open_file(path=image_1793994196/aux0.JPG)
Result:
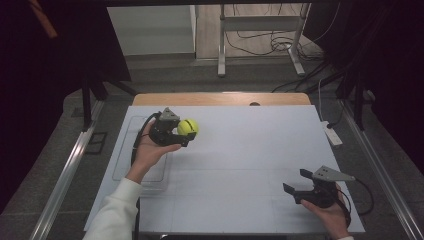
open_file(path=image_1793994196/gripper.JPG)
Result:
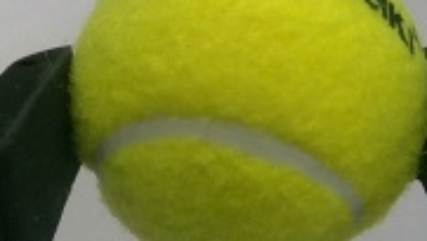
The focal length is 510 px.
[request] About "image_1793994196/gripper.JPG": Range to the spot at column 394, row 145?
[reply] It's roughly 9.1 cm from the lens.
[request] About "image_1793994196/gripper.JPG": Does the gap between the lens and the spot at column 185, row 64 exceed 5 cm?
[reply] yep
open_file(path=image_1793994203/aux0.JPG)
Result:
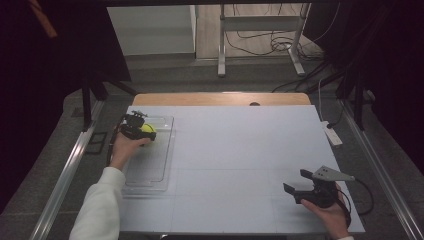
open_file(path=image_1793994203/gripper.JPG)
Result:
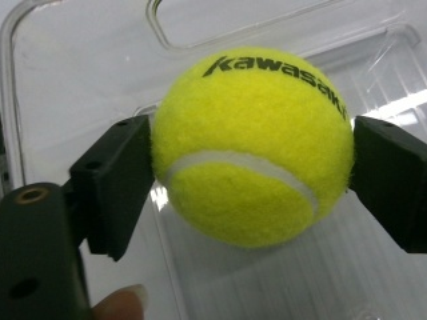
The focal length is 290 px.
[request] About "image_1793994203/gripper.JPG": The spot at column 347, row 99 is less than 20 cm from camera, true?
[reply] yep
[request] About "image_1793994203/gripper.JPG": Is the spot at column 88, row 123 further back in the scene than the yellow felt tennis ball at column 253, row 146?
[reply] yep
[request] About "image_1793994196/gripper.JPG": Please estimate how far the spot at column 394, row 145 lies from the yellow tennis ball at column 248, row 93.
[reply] Roughly 3.0 cm.
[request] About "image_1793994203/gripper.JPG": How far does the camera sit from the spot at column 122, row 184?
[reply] It's roughly 8.4 cm from the lens.
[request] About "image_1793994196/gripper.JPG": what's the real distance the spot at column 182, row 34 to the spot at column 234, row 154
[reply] Looks like 2.1 cm.
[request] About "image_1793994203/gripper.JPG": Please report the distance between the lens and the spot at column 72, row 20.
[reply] The spot at column 72, row 20 sits about 17.5 cm away.
